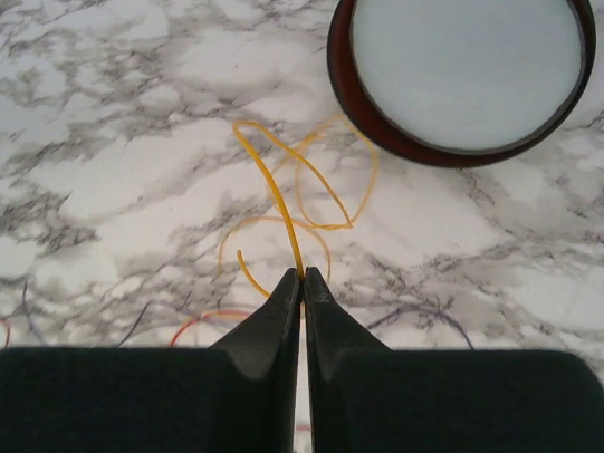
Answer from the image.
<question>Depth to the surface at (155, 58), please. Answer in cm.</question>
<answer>Depth: 42.7 cm.</answer>
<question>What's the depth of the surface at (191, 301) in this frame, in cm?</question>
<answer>39.7 cm from the camera.</answer>
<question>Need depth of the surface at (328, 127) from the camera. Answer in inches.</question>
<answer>The depth is 15.1 in.</answer>
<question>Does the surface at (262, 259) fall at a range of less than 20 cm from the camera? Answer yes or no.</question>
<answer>No.</answer>
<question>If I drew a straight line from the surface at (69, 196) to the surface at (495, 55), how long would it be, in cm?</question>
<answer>approx 40.5 cm</answer>
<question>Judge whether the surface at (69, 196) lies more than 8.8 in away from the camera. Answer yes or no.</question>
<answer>Yes.</answer>
